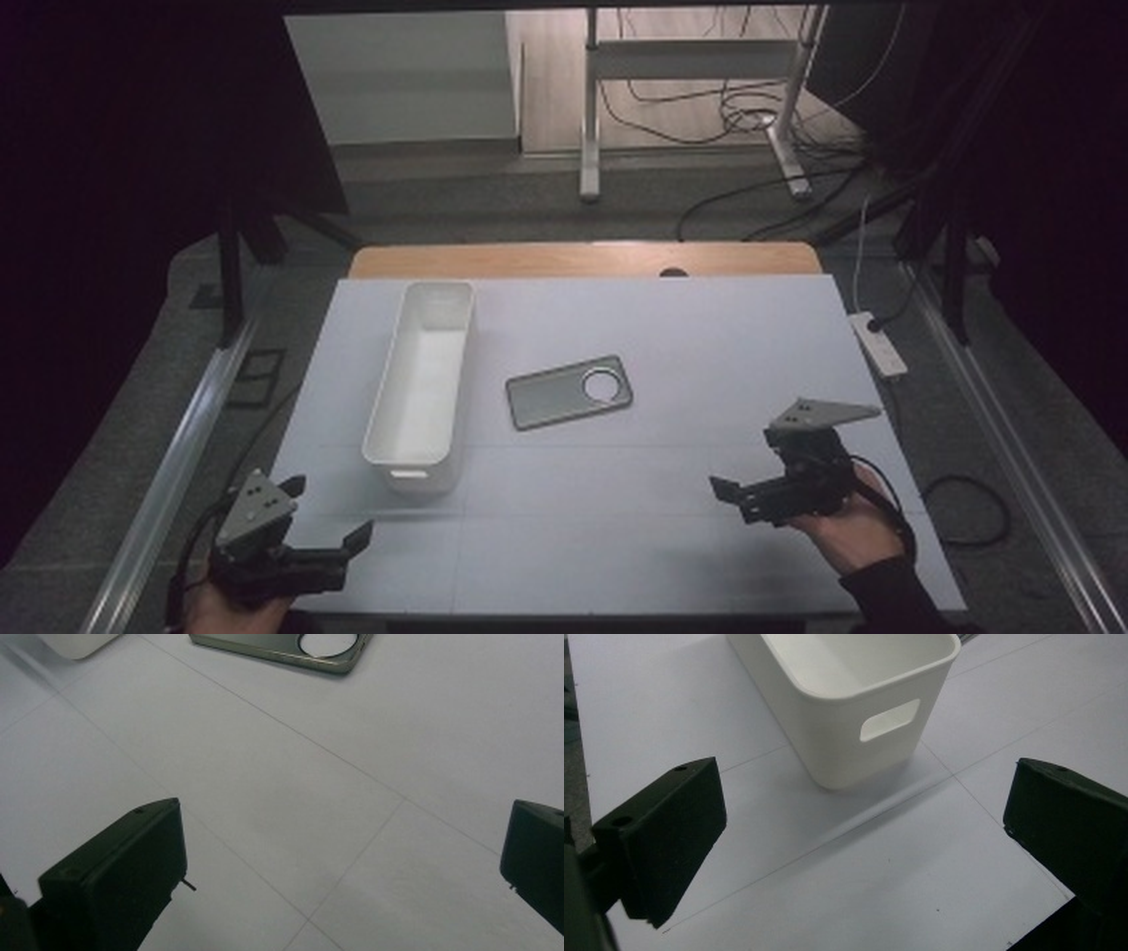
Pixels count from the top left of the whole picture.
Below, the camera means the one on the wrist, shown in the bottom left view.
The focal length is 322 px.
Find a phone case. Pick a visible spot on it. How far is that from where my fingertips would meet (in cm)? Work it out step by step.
Where the fingertips would meet: at (337, 811), depth ≈ 11.2 cm
Phone case: at (285, 635), depth ≈ 28.9 cm
Ahead = object depth - fingertip depth = 28.9 - 11.2 = 17.7 cm
Right of the fingertips ≈ -3.3 cm
Down from the fingertips ≈ -14.8 cm
Distance = sqrt(ahead^2 + right^2 + down^2) = sqrt(17.7^2 + (-3.3)^2 + (-14.8)^2) = 23.3 cm
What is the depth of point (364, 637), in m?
0.268
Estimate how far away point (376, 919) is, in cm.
17.1
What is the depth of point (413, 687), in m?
0.242
